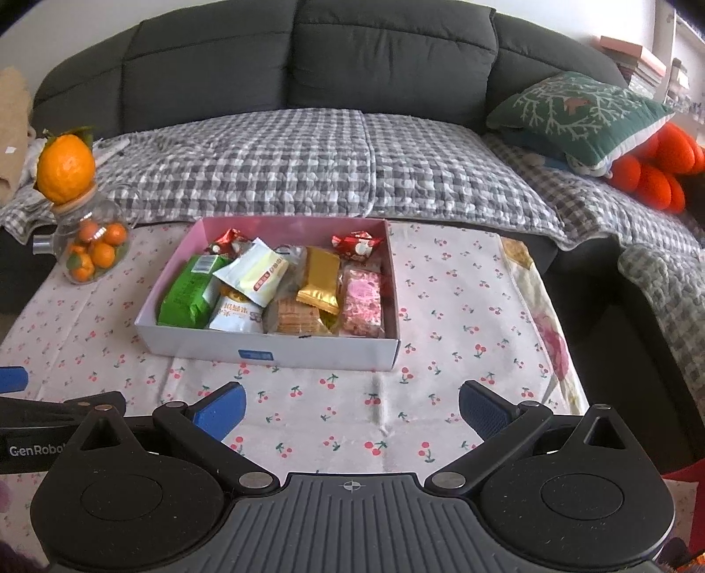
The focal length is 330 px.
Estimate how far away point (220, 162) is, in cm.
46.6
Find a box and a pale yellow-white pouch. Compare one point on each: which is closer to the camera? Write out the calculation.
Box: pixel (273, 348), depth ~ 27.7 cm
Pale yellow-white pouch: pixel (254, 271), depth ~ 32.5 cm
Depths: 27.7 < 32.5
Answer: box
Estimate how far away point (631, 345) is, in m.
0.42
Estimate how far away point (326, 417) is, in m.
0.27
